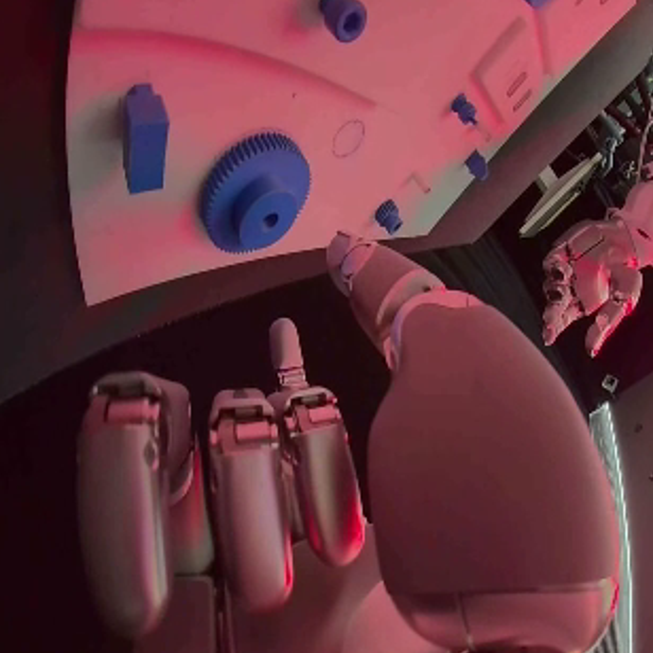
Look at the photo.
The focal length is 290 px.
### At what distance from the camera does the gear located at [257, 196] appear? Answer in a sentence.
The image puts the gear located at [257, 196] at a depth of 13.4 centimeters.

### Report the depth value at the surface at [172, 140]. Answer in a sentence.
Relative to the camera, the surface at [172, 140] sits at a depth of 10.5 centimeters.

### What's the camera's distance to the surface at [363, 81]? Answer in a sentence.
From where the picture was taken, the surface at [363, 81] is about 12.9 centimeters away.

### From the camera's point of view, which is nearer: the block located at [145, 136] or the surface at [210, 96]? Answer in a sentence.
Checking the block located at [145, 136] against the surface at [210, 96], the one with less depth is the block located at [145, 136].

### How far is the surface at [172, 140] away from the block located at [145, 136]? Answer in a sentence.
A string stretched from the surface at [172, 140] to the block located at [145, 136] would measure 3.5 centimeters.

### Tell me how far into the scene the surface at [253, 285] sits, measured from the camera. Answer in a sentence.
The distance between the lens and the surface at [253, 285] is 24.3 centimeters.

